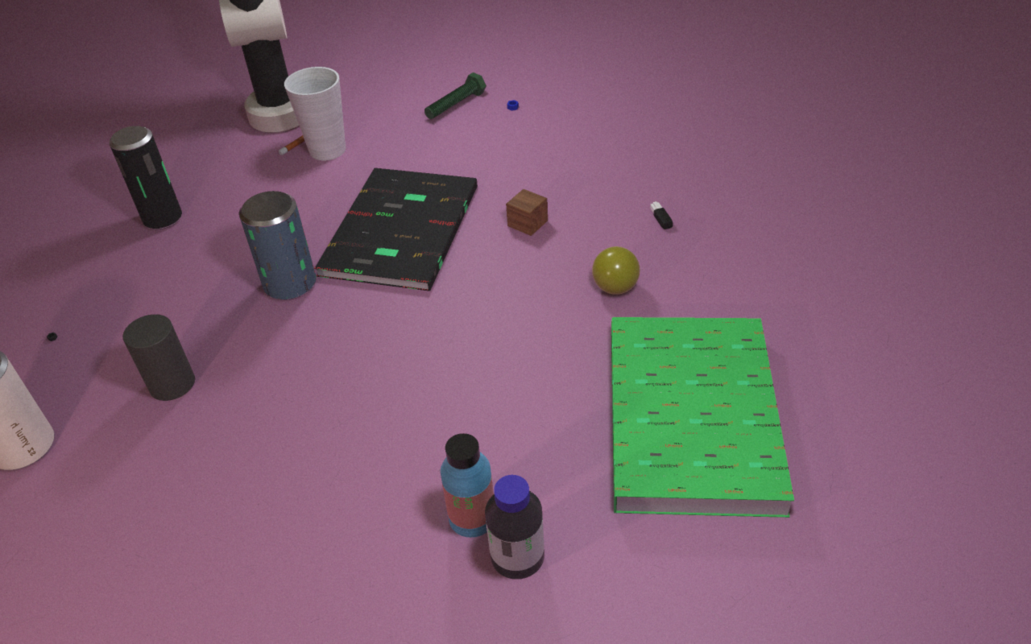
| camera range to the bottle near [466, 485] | 81.0 cm |
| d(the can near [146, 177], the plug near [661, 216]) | 66.5 cm |
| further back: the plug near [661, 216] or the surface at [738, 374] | The plug near [661, 216] |
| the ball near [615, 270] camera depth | 105.6 cm |
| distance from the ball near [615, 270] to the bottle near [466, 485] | 35.8 cm |
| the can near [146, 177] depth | 117.2 cm |
